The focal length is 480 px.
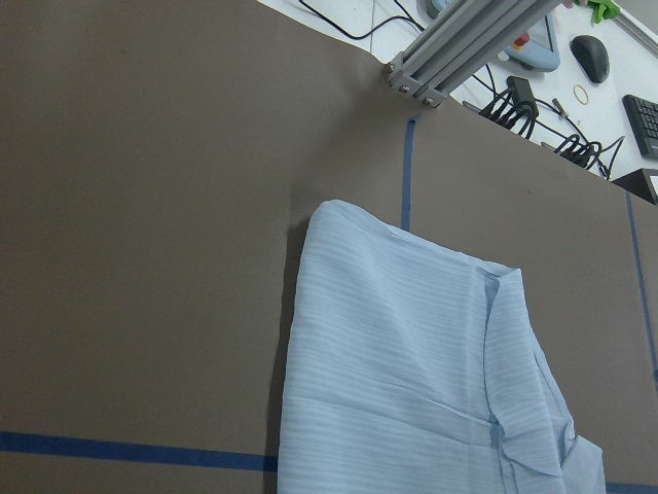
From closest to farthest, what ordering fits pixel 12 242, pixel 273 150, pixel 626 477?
pixel 12 242
pixel 273 150
pixel 626 477

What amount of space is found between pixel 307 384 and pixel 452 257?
0.664 ft

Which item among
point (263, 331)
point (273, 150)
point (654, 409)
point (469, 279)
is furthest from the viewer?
point (654, 409)

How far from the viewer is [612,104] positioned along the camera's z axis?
1.001 metres

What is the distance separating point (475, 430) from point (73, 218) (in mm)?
366

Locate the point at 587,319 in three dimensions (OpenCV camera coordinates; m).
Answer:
(0.302, 0.082, 0.560)

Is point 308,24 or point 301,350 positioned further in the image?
point 308,24

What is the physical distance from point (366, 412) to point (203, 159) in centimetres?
23.8

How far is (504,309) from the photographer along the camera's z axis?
48.4cm

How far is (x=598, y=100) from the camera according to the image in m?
0.978

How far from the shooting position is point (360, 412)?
37.5 centimetres

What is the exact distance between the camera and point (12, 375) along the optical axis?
0.275m

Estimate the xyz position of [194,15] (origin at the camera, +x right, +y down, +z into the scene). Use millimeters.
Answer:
(-117, -204, 416)

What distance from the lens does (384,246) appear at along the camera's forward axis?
440 mm

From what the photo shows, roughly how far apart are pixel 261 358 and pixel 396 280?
0.492ft

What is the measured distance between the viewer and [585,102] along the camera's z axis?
0.944 m

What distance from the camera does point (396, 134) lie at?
494 millimetres

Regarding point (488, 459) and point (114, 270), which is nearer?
point (114, 270)

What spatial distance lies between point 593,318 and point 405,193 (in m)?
0.289

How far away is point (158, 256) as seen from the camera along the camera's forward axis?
1.105ft

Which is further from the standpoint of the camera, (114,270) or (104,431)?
(114,270)

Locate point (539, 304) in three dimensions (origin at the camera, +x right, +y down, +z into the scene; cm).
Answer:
(23.0, 6.0, 52.5)

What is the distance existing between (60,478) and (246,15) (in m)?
0.396
